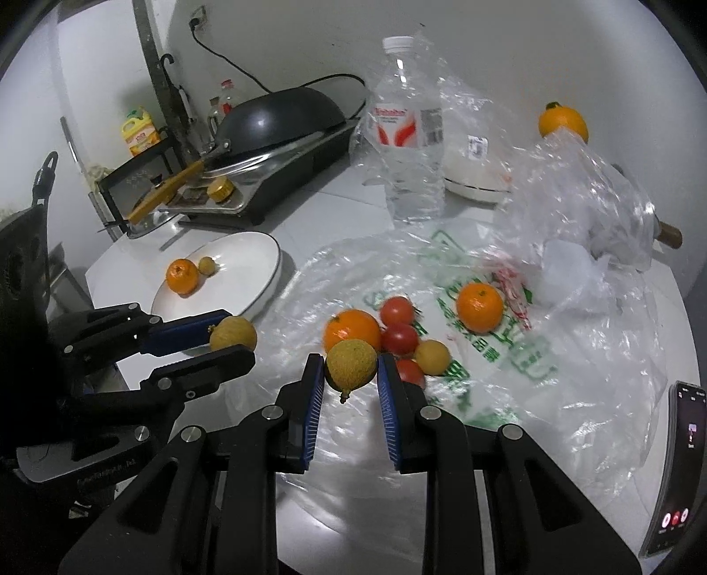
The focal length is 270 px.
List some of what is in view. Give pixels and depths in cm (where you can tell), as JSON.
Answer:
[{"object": "phone", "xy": [676, 464]}, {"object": "small yellow fruit", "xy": [432, 356], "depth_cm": 17.9}, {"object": "similar rough-skinned yellow fruit", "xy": [351, 361], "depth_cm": 11.4}, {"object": "printed plastic bag", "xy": [486, 354], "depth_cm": 19.1}]

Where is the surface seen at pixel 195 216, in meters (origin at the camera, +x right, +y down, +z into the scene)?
(-0.335, -0.157, 0.508)

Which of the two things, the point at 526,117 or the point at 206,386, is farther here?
the point at 526,117

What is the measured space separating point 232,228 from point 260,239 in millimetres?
141

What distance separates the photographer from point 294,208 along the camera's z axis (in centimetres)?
43.0

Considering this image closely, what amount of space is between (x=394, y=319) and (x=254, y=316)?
0.131 m

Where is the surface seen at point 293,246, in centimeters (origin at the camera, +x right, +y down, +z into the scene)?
(-7.3, -5.5, 34.7)

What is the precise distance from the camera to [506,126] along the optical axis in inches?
10.50

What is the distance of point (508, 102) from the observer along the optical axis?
0.380 metres

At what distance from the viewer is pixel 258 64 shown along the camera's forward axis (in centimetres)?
57.4

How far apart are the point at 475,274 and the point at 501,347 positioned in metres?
0.069

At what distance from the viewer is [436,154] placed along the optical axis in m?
0.246

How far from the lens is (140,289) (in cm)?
36.7

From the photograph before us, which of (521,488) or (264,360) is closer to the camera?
(521,488)

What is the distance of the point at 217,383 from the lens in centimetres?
11.4

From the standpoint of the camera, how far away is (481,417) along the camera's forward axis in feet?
0.514

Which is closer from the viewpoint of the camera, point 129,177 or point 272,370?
point 272,370

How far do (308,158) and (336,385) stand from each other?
424 millimetres
